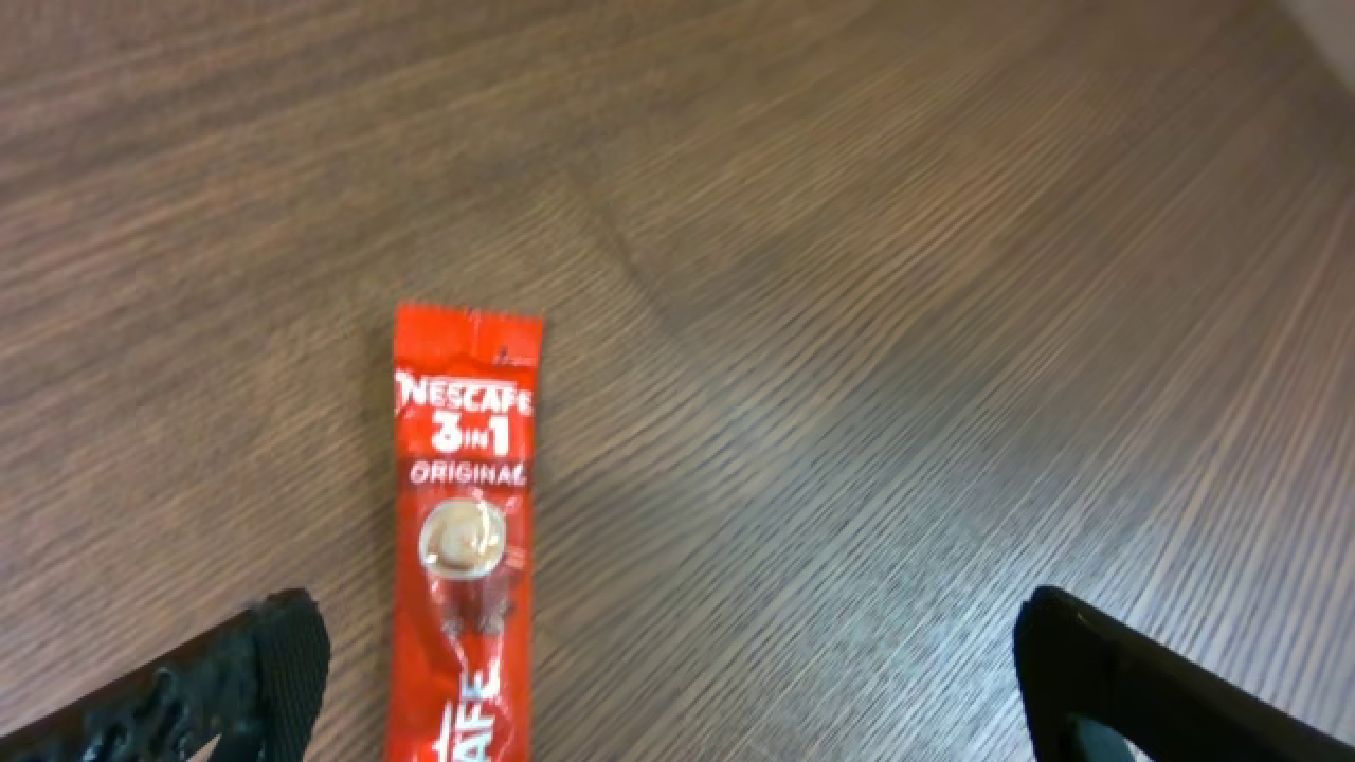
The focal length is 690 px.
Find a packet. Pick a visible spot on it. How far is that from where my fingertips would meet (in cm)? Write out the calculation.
Where the fingertips would meet: at (672, 625), depth ≈ 9.5 cm
Packet: at (468, 350), depth ≈ 15.8 cm
Ahead = object depth - fingertip depth = 15.8 - 9.5 = 6.3 cm
Right of the fingertips ≈ -4.7 cm
Down from the fingertips ≈ -4.1 cm
Straight-line distance = sqrt(ahead^2 + right^2 + down^2) = sqrt(6.3^2 + (-4.7)^2 + (-4.1)^2) = 8.9 cm
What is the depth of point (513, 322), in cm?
16.6
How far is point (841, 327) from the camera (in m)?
0.21
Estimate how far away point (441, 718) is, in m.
0.14
